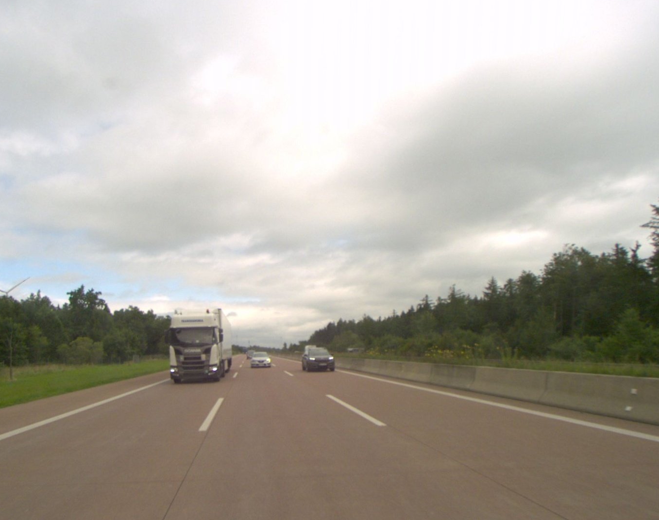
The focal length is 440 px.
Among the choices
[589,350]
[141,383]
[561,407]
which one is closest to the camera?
[561,407]

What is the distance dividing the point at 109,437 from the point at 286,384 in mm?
12339

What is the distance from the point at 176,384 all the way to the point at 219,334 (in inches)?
140

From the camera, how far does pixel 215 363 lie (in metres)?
20.8

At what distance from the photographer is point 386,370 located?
23923 mm

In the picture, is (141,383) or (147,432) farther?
(141,383)

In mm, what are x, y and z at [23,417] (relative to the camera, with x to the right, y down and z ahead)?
(-8369, 4141, 10300)

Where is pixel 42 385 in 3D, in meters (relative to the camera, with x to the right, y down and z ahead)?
(-21.68, 9.04, 29.15)

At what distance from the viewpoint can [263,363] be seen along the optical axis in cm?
3833

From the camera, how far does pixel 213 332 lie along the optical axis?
75.6 feet

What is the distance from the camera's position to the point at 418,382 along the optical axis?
19.1m

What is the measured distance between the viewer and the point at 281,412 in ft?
36.3

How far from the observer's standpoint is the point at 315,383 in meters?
20.0

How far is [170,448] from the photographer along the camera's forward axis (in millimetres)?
6865

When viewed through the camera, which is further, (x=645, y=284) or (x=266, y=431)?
(x=645, y=284)

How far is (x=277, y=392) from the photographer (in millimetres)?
16139

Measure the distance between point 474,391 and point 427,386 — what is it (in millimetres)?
3376

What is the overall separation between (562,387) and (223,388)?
12551 mm

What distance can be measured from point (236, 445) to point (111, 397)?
10567 mm

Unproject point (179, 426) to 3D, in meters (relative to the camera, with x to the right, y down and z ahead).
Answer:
(-3.42, 3.68, 9.07)

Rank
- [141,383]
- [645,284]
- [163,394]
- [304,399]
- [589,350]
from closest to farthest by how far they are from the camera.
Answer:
[304,399], [163,394], [141,383], [589,350], [645,284]

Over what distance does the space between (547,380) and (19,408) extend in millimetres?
15480

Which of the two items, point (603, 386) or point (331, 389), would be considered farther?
point (331, 389)
